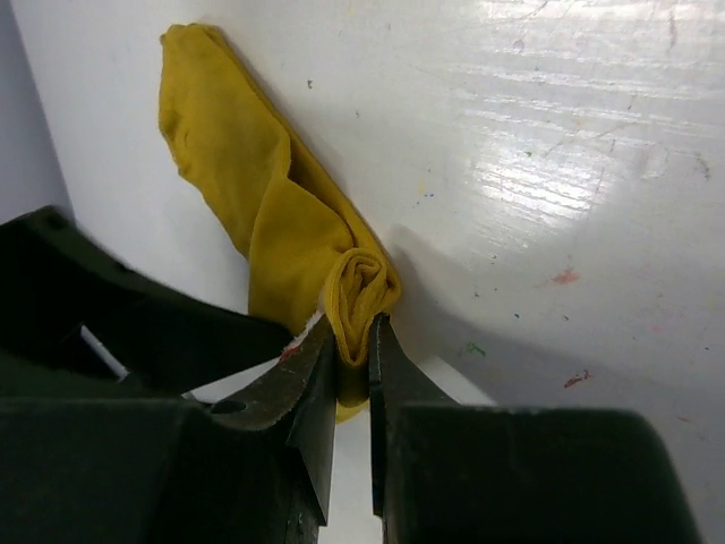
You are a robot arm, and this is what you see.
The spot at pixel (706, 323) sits 0.09m from the camera.
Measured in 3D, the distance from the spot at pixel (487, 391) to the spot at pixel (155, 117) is 0.24m.
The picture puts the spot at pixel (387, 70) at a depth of 0.13m.
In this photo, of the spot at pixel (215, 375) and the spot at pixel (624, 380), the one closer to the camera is the spot at pixel (624, 380).
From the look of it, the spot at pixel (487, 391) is 0.14m from the camera.
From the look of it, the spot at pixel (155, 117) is 0.26m from the camera.
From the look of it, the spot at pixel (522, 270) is 0.11m from the camera.
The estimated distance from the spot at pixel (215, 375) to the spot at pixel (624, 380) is 0.17m.
